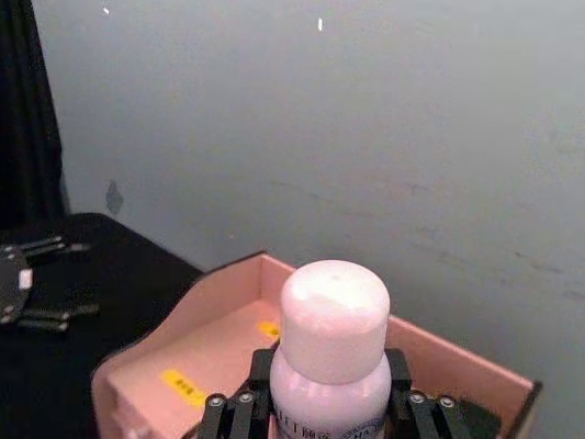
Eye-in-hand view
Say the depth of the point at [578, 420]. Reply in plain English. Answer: In camera coordinates, the point at [578, 420] has a depth of 36.1cm.
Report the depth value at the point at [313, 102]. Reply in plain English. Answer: The estimated depth of the point at [313, 102] from the camera is 47.5cm.
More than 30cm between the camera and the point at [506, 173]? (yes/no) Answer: Yes.
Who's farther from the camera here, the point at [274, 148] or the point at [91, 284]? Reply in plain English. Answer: Between the point at [274, 148] and the point at [91, 284], the object deeper in the scene is the point at [91, 284].
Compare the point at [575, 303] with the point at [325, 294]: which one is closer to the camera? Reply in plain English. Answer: In this photo, of the point at [575, 303] and the point at [325, 294], the one closer to the camera is the point at [325, 294].
